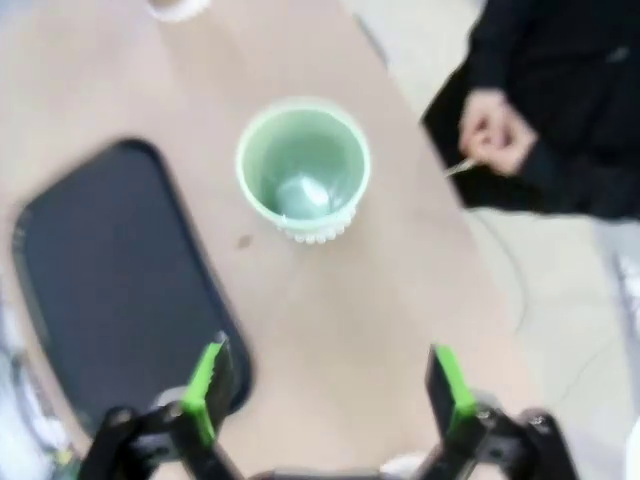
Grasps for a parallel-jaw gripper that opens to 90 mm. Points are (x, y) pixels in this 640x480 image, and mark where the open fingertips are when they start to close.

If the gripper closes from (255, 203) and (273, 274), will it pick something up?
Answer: No

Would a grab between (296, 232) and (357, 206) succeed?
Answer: No

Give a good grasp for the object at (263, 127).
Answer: [[319, 185], [339, 255]]

